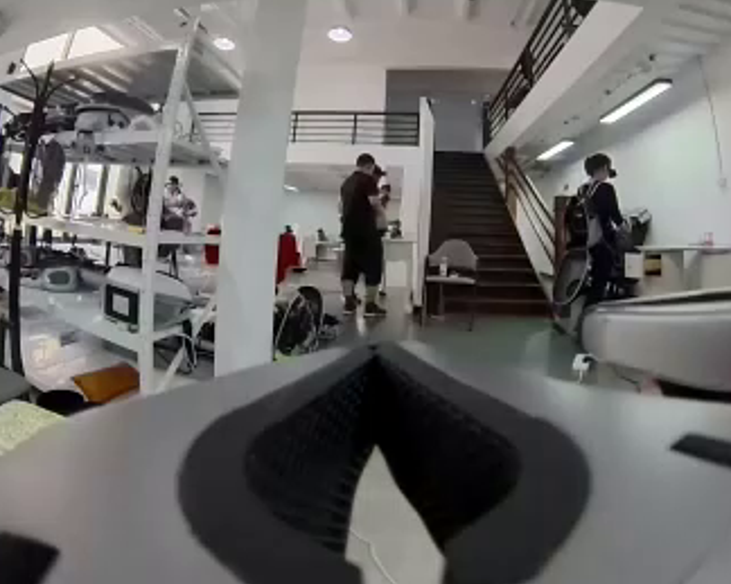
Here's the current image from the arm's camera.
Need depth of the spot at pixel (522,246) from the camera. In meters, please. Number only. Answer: 4.15
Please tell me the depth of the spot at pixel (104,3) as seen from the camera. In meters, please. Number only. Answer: 1.46
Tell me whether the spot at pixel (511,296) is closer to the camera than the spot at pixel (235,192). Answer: nope
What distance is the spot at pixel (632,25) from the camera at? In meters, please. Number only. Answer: 1.43
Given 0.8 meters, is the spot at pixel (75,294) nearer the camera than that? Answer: nope
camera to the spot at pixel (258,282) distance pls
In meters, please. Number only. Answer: 1.61
